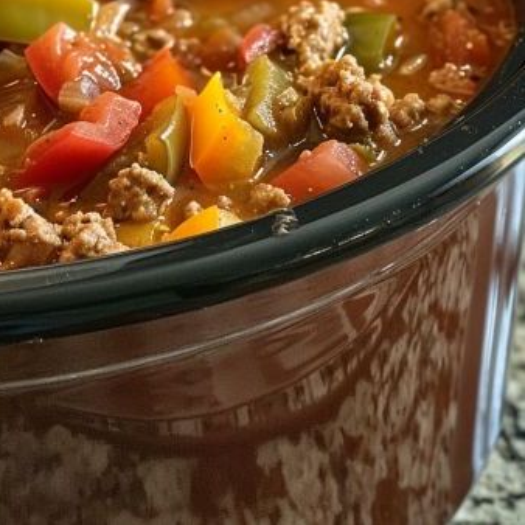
[INFO] the ground beef crumble at x=359, y=103 est. width: 2.1cm.
[INFO] spatial distance the ground beef crumble at x=359, y=103 to the green bell pepper piece at x=27, y=8: 12.6cm.
[INFO] the ground beef crumble at x=359, y=103 longest dimension: 3.8cm.
[INFO] the ground beef crumble at x=359, y=103 depth (from camera): 68.4cm.
